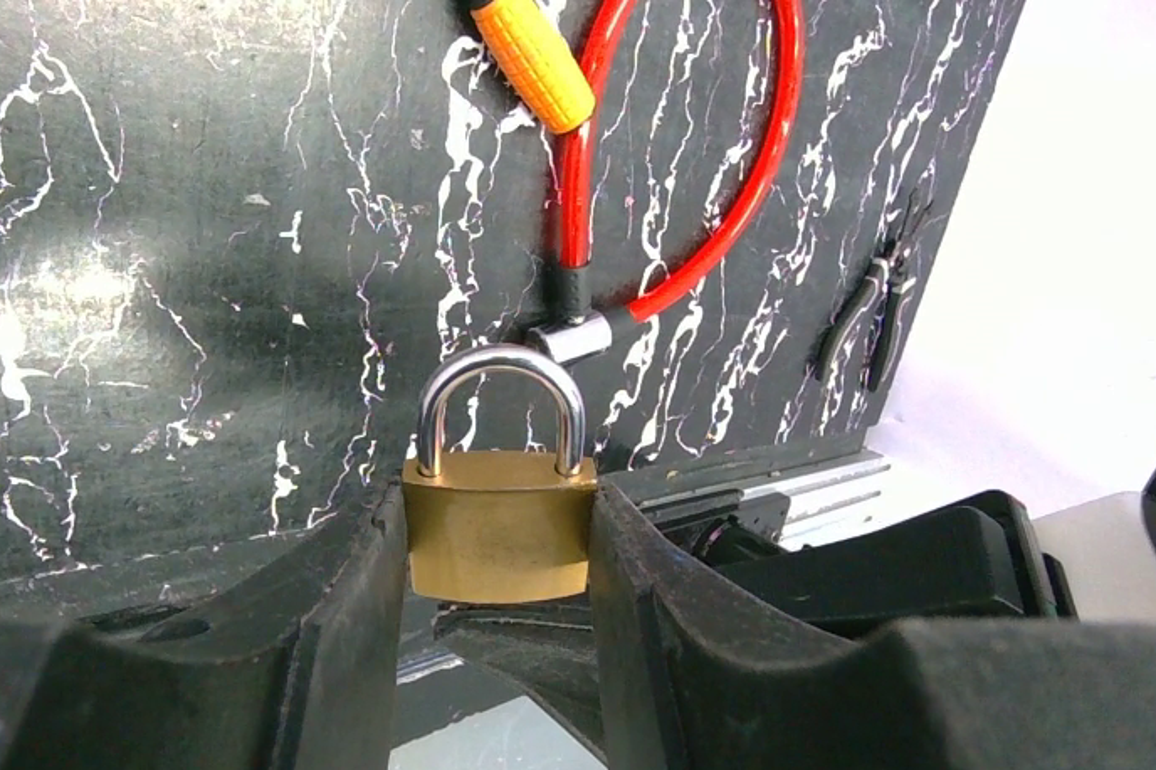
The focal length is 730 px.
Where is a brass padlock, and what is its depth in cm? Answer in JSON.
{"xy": [494, 503], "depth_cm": 13.3}
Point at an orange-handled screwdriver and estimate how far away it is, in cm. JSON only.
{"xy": [530, 49], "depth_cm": 28.4}
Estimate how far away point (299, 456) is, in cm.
31.3
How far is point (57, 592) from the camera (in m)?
0.269
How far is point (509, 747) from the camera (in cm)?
49.1
